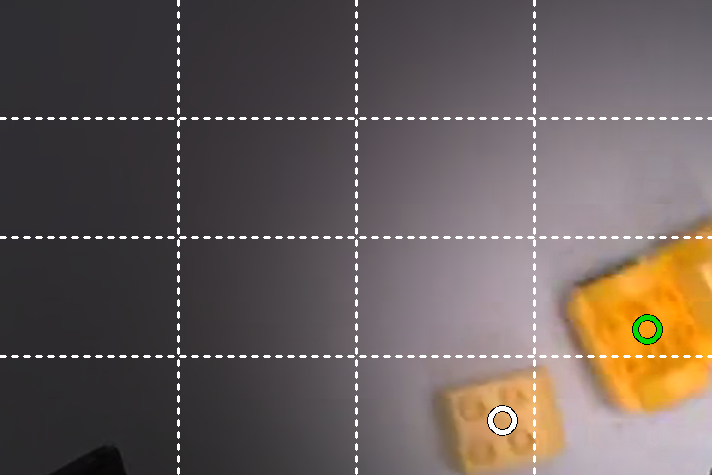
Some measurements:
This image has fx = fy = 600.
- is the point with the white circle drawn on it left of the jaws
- no
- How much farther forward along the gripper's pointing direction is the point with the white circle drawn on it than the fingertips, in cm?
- Roughly 10.4 centimeters ahead of the tips.
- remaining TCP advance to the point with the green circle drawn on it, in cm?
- 13.4 centimeters along the approach axis.
